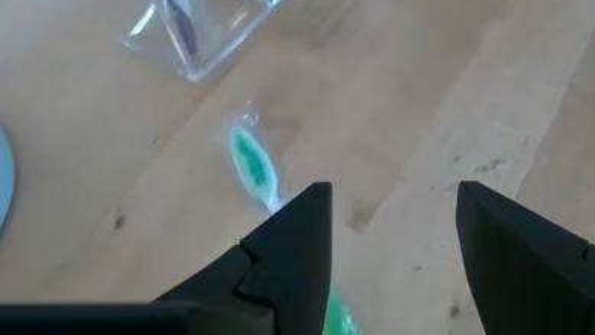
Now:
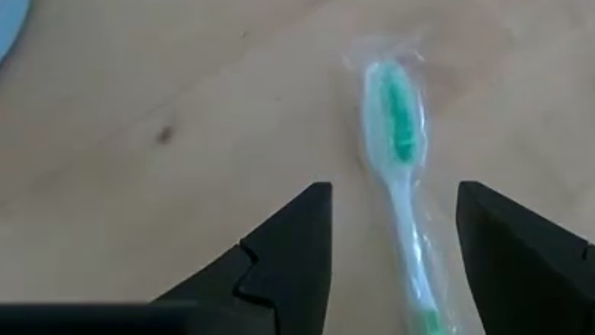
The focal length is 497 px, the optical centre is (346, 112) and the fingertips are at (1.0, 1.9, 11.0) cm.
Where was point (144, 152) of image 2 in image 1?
[108, 239]
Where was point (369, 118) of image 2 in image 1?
[239, 167]
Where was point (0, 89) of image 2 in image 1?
[10, 232]
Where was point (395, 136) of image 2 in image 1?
[252, 171]
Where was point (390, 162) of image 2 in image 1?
[255, 188]
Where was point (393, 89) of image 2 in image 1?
[241, 143]
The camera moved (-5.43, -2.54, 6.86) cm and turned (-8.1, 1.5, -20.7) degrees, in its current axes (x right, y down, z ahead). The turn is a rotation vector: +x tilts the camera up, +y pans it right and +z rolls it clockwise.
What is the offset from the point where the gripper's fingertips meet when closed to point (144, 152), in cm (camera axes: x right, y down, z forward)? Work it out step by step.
Match in image 1: (108, 239)
Lens distortion: small
Without the rotation = (108, 239) rotated by (8.1, -1.5, 20.7) degrees = (78, 75)
Parallax in y = 75 - 152 = -77 px
Pixels from centre = 75 - 112 = -37 px
Depth = (focal length · move down - pixels from centre · move ahead) / parallax = (497 · (-2.54) - (-37) · 6.86) / (-77) = (-1262.38 - (-253.82)) / (-77) = -1008.56 / (-77) = 13.1 cm
Right of the camera = (x - centre x) · depth / focal length = (144 - 346) · 13.1 / 497 = -5.3 cm
Down from the camera = (y - centre y) · depth / focal length = (152 - 112) · 13.1 / 497 = 1.1 cm
Offset = (right, down, depth) - fingertips = (-5.3, 1.1, 13.1) - (1.0, 1.9, 11.0) = (-6.3, -0.8, 2.1) cm
Would closing now pinch that exact spot? no
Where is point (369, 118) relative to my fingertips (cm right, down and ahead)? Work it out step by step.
Match in image 1: (239, 167)
Lens distortion: small
Without the rotation = (239, 167) rotated by (8.1, -1.5, 20.7) degrees = (226, 54)
Parallax in x = 226 - 369 = -143 px
Pixels from centre = 226 - 346 = -120 px
Depth = (focal length · move right - pixels from centre · move ahead) / parallax = (497 · (-5.43) - (-120) · 6.86) / (-143) = (-2698.71 - (-823.2)) / (-143) = -1875.51 / (-143) = 13.1 cm
Right of the camera = (x - centre x) · depth / focal length = (369 - 346) · 13.1 / 497 = 0.6 cm
Down from the camera = (y - centre y) · depth / focal length = (118 - 112) · 13.1 / 497 = 0.2 cm
Offset = (right, down, depth) - fingertips = (0.6, 0.2, 13.1) - (1.0, 1.9, 11.0) = (-0.4, -1.7, 2.1) cm
Would closing now pinch that exact spot? no
